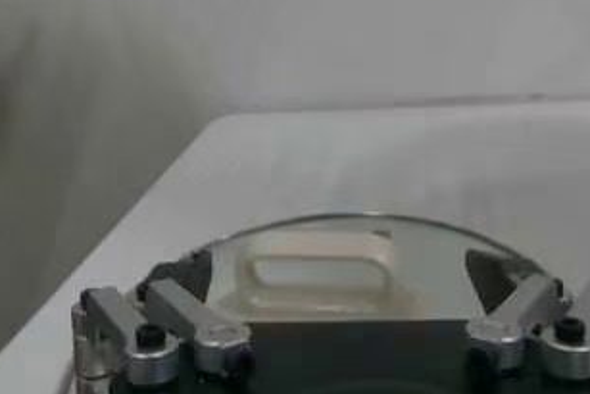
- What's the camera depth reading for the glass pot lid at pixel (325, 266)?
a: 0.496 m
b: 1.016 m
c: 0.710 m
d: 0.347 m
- d
